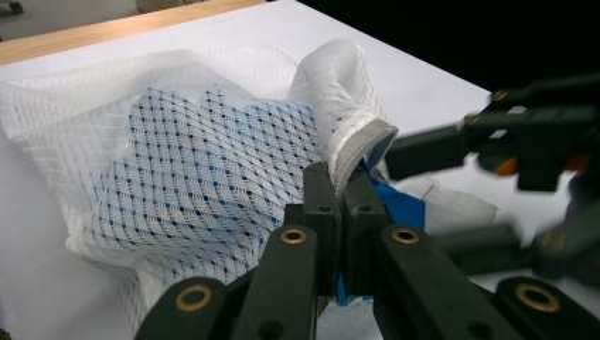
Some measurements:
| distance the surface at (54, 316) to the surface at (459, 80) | 42.6 cm |
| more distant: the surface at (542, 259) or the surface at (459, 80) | The surface at (459, 80) |
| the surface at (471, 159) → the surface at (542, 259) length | 18.9 cm |
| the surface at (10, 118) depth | 23.2 cm |
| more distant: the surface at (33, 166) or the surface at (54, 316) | The surface at (33, 166) |
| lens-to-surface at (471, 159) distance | 27.1 cm |
